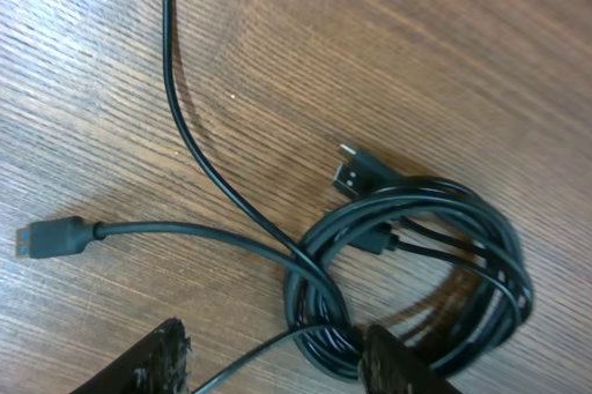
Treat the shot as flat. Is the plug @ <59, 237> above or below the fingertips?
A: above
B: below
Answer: A
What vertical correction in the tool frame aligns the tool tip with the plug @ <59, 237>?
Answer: 0.1 in up.
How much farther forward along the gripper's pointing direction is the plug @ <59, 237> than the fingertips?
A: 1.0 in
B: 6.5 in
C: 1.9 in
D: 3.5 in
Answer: C
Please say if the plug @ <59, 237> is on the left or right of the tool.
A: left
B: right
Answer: A
